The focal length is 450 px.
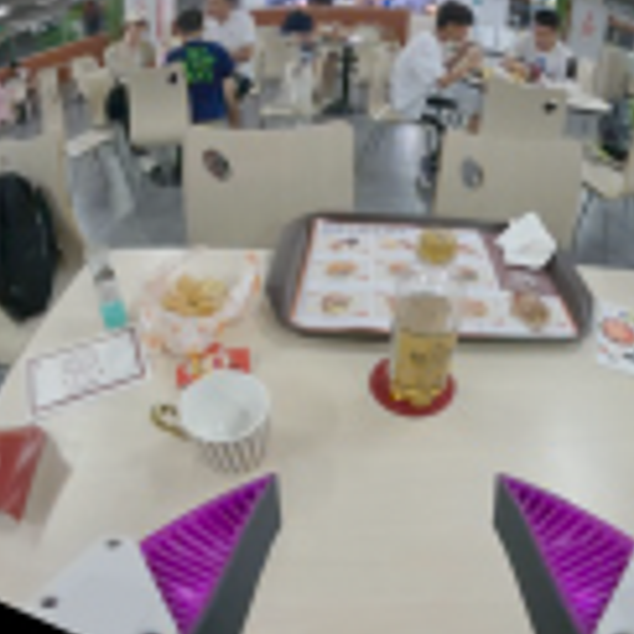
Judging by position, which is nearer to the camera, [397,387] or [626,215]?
[397,387]

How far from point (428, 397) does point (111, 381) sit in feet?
1.143

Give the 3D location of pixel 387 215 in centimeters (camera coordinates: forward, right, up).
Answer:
(72.9, 11.2, 16.7)

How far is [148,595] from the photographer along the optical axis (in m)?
0.077

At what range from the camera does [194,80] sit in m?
2.024

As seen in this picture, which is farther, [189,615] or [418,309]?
[418,309]

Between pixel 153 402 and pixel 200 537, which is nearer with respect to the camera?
pixel 200 537

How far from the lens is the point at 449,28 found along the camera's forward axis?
1941 mm

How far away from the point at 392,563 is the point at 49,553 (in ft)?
1.015

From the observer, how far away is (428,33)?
206.0 cm

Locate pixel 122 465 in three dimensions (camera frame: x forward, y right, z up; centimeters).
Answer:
(39.6, -19.4, -14.1)

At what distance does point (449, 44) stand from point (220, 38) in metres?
1.575

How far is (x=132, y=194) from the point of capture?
9.140 ft

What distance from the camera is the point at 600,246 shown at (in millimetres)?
2207

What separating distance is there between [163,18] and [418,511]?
7066 millimetres

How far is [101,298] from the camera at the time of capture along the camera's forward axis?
51.5cm

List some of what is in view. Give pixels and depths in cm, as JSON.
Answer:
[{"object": "white cup", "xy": [215, 413], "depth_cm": 41.5}, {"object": "bare pale round table", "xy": [381, 595], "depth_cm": 29.8}, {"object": "red tray", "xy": [423, 278], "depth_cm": 35.8}]

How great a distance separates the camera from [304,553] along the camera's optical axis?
33.2cm
